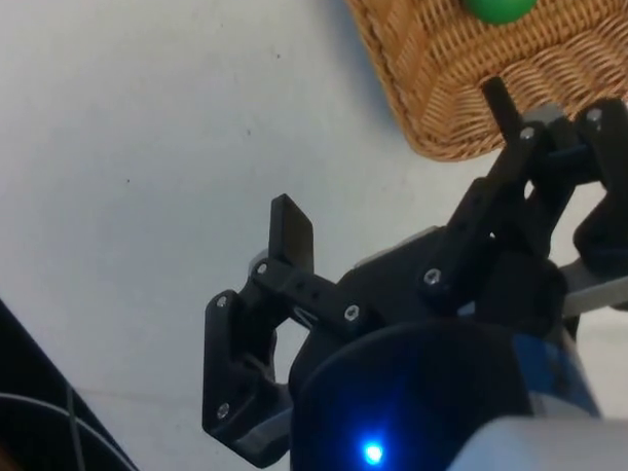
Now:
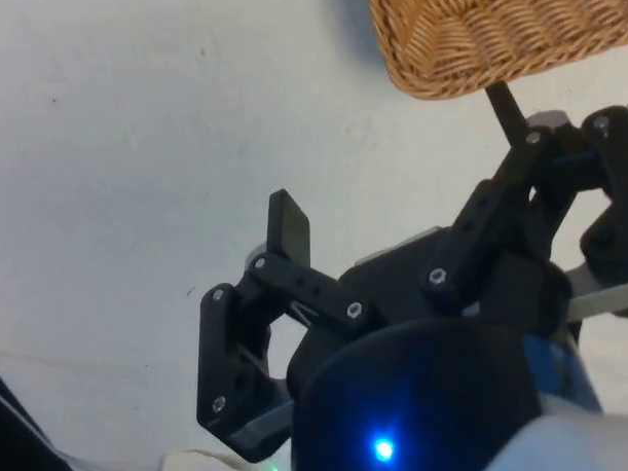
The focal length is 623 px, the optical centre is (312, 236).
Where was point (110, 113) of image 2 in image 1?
[174, 186]
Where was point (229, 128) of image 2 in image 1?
[277, 191]
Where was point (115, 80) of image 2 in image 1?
[176, 159]
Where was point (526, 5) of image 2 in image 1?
[535, 69]
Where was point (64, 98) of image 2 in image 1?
[135, 176]
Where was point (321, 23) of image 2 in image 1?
[349, 97]
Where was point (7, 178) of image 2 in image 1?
[93, 244]
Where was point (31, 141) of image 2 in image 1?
[110, 213]
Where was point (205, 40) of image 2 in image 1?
[249, 120]
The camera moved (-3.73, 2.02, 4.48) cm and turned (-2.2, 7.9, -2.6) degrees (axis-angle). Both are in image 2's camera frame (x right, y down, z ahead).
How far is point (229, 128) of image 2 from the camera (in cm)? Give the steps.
Match in image 1: (277, 191)
Lens distortion: small
With the camera's turn undone = (277, 191) rotated by (2.2, -7.9, 2.6) degrees = (192, 162)
Disparity in x = 192 - 229 = -37 px
Pixels from centre = 192 - 312 = -120 px
Depth = (focal length · move right - pixels from centre · move ahead) / disparity = (623 · (-3.73) - (-120) · 4.48) / (-37) = (-2323.79 - (-537.6)) / (-37) = -1786.19 / (-37) = 48.3 cm
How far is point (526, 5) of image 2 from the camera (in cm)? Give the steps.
Match in image 1: (535, 69)
Lens distortion: small
With the camera's turn undone = (535, 69) rotated by (2.2, -7.9, 2.6) degrees = (451, 58)
Disparity in x = 451 - 526 = -75 px
Pixels from centre = 451 - 312 = 139 px
Depth = (focal length · move right - pixels from centre · move ahead) / disparity = (623 · (-3.73) - 139 · 4.48) / (-75) = (-2323.79 - 622.72) / (-75) = -2946.51 / (-75) = 39.3 cm
